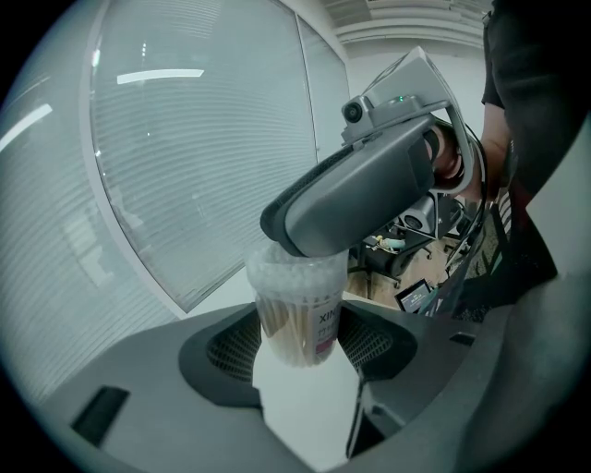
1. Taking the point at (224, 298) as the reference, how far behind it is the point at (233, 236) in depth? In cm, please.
9.1
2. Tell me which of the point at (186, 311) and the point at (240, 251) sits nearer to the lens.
point at (186, 311)
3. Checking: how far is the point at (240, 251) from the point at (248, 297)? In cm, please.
21.3
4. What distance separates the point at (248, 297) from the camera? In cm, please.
44.3
